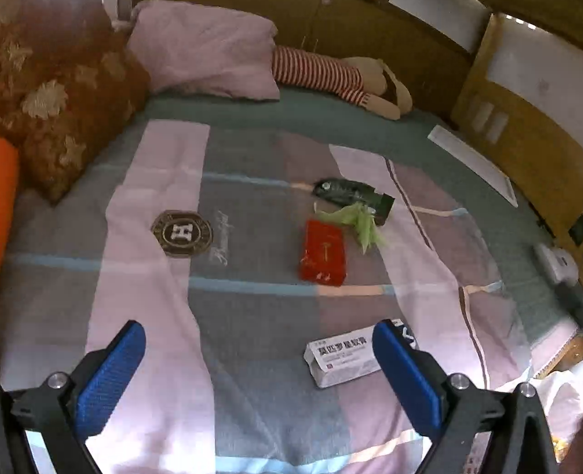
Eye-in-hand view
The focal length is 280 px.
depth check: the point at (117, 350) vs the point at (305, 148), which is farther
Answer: the point at (305, 148)
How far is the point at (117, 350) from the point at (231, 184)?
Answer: 15 inches
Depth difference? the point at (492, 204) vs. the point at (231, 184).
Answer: 14 inches
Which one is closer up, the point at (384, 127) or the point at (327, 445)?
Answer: the point at (327, 445)
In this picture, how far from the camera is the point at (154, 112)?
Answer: 21 inches
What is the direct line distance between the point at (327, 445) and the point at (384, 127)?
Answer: 37 inches
